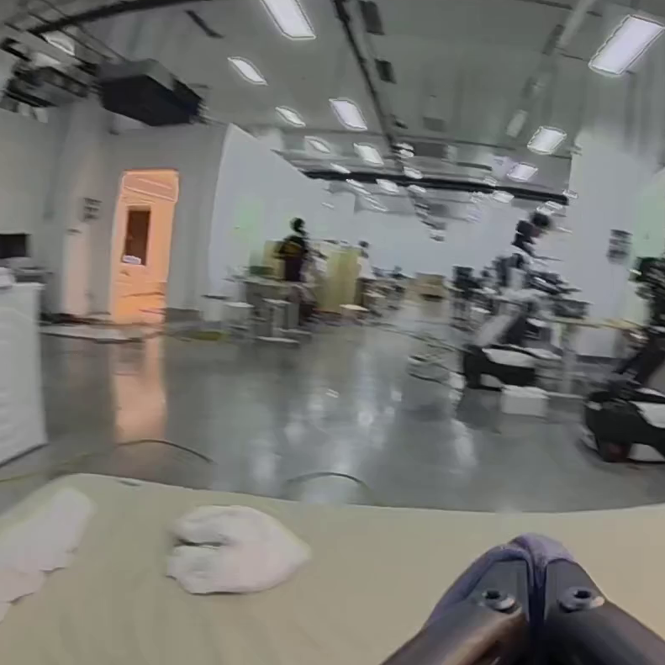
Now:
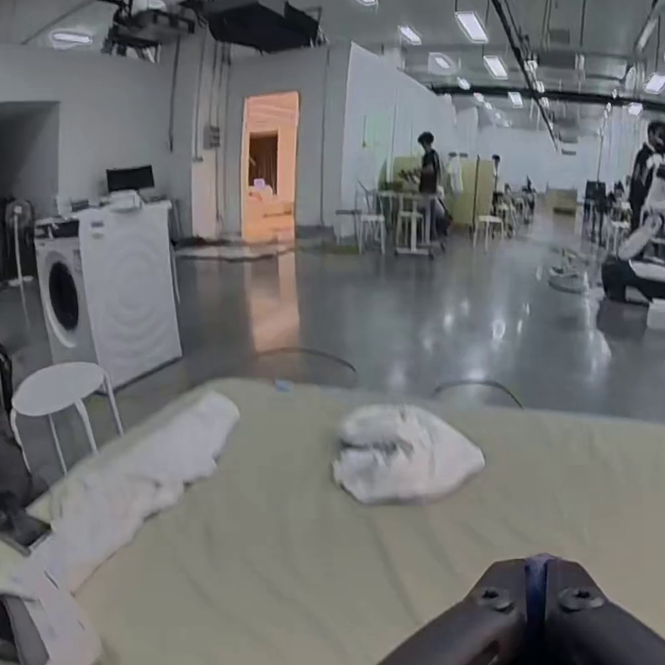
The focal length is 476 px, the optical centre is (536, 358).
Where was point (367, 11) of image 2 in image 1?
[254, 89]
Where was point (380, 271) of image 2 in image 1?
[245, 359]
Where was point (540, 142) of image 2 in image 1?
[412, 228]
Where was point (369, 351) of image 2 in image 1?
[231, 442]
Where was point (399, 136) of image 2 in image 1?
[270, 221]
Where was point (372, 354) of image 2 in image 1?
[234, 444]
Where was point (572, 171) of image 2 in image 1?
[441, 257]
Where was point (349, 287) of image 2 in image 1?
[214, 375]
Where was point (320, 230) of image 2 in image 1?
[189, 314]
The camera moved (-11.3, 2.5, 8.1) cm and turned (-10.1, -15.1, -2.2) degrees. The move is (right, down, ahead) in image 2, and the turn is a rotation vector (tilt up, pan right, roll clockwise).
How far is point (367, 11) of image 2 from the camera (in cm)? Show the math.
Match in image 1: (254, 89)
Lens distortion: too large to triangulate
Depth ≈ 565.0 cm
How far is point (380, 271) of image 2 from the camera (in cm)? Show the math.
Match in image 1: (245, 359)
Lens distortion: too large to triangulate
Depth ≈ 473.1 cm
